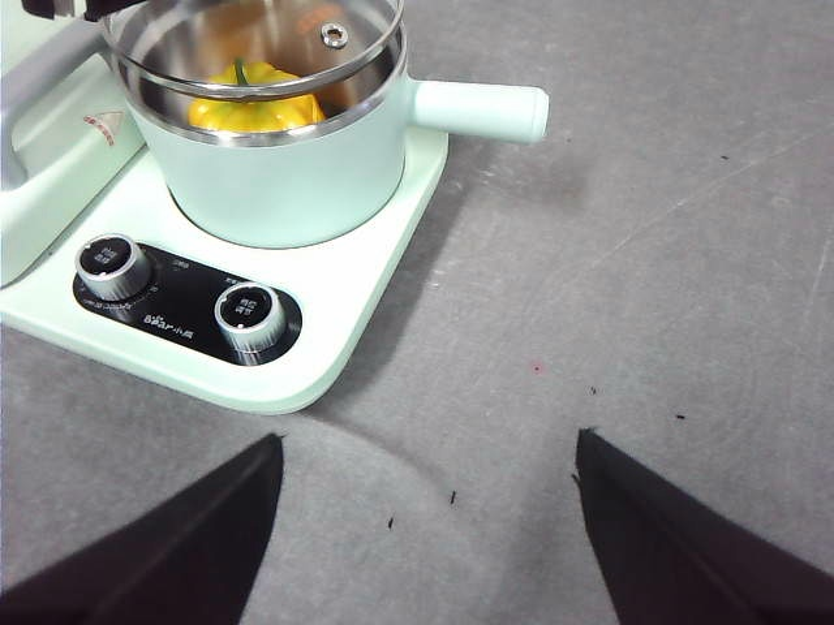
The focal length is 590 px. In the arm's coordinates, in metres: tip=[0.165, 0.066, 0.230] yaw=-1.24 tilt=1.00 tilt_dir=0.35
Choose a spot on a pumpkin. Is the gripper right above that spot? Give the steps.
Pumpkin: pixel (257, 110)
Spot straight below the gripper: (439, 622)
Offset right in the image ≈ -0.099 m
Offset up in the image ≈ 0.240 m
Image right, in the arm's axes = (cos(yaw), sin(yaw)) = (cos(-1.24), sin(-1.24)) = (0.325, -0.946)
Image up, in the arm's axes = (-sin(yaw), cos(yaw)) = (0.946, 0.325)
Move = offset right * image right + offset up * image up = -0.099 * (0.325, -0.946) + 0.240 * (0.946, 0.325) = (0.195, 0.172) m
Target = tip + move = (0.165, 0.066) + (0.195, 0.172) = (0.360, 0.238) m
Distance to move = sqrt(0.195^2 + 0.172^2) = 0.260 m
Lined up (within 0.02 m)? 0.260 >= 0.02, so no
